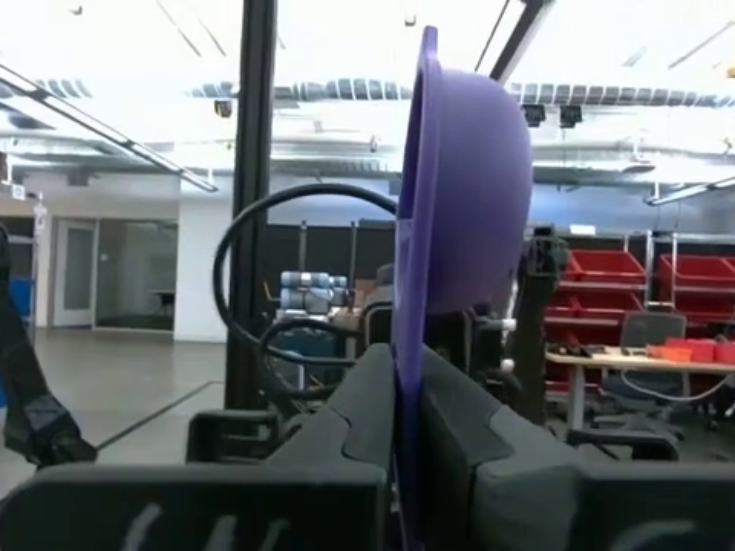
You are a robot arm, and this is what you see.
Out of the point at (251,441) and the point at (548,60), which one is the farther away? Tell me briefly. -> the point at (548,60)
please estimate depth for the point at (112,213)
No need to be exact. Tell me briefly. -> I'd estimate 17 ft.
Please report the distance between the lens and the point at (709,343). No need to be exact. Tell me briefly. -> Roughly 10 ft from the viewpoint.
Please report the distance between the lens and the point at (685,58). No need to be exact. Tell me briefly. -> Roughly 13 ft.
Camera-wise, the point at (331,69) or the point at (674,406), which is closer? Tell me briefly. -> It looks like the point at (674,406) is nearer.
